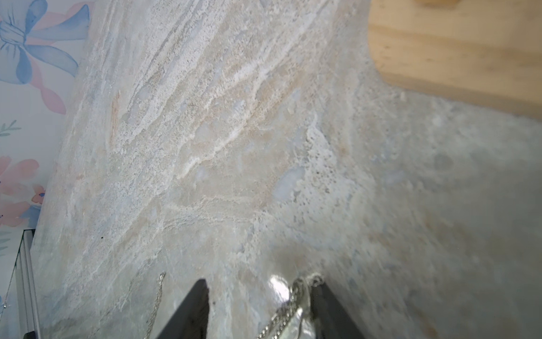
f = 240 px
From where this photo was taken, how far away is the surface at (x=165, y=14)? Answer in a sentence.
The surface at (x=165, y=14) is at a depth of 8.2 in.
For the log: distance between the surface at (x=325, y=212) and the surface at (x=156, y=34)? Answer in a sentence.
The surface at (x=325, y=212) and the surface at (x=156, y=34) sit about 8.7 in from each other.
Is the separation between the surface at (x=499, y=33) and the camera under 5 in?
Yep.
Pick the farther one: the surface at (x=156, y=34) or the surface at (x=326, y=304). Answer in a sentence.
Comparing the surface at (x=326, y=304) and the surface at (x=156, y=34), the more distant object is the surface at (x=156, y=34).
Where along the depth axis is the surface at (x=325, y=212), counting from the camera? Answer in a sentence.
The range from the camera to the surface at (x=325, y=212) is 4.1 in.
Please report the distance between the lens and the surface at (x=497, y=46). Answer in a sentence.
Along the camera's viewing axis, the surface at (x=497, y=46) is 2.6 in out.
